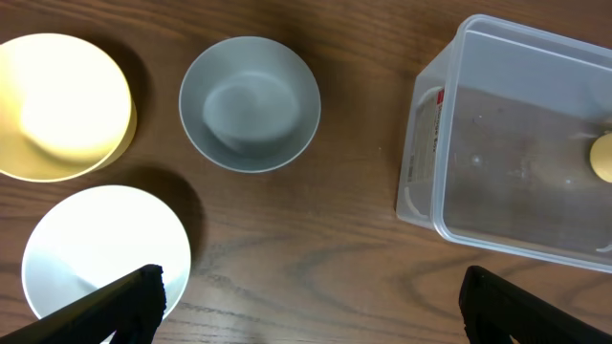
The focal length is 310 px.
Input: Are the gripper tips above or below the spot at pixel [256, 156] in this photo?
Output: below
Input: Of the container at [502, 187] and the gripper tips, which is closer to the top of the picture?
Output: the container at [502, 187]
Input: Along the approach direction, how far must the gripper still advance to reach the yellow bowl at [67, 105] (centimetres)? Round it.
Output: 21 cm
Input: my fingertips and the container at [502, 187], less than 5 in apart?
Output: nope
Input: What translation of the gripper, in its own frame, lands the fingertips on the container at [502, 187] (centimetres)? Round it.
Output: 22 cm to the right, 10 cm down and 23 cm forward
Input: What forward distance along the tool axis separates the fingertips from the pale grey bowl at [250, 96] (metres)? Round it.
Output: 0.24 m
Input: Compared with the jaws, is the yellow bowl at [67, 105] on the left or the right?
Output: left
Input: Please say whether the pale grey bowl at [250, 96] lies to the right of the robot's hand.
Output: nope
